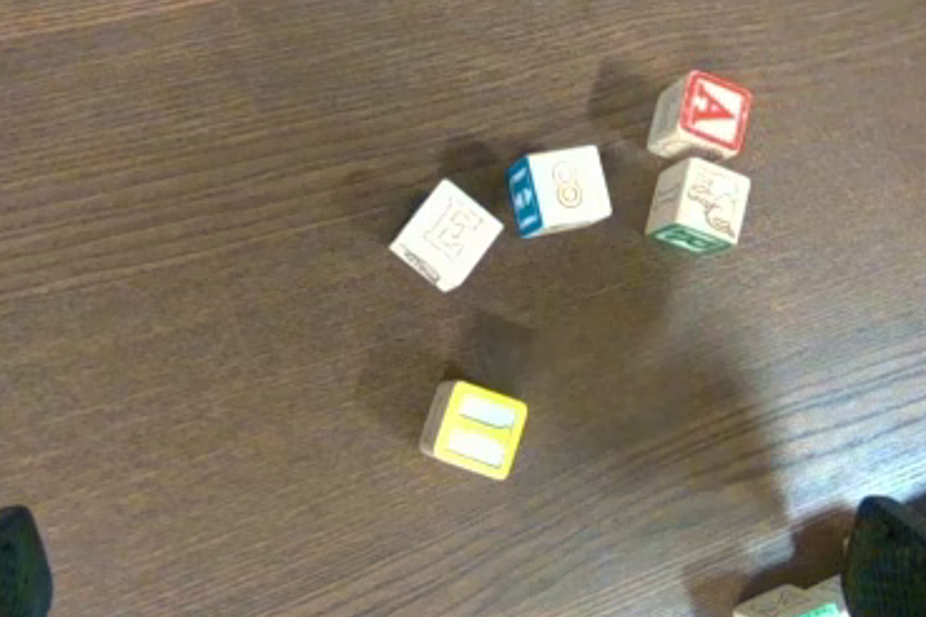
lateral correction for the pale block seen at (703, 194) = right
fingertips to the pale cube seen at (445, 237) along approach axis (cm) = 21.7
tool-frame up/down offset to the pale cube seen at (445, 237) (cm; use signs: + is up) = -5.9
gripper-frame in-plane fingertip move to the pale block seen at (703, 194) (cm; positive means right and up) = (10.6, -5.4)
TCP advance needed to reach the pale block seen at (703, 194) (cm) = 25.1
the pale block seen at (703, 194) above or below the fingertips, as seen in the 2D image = above
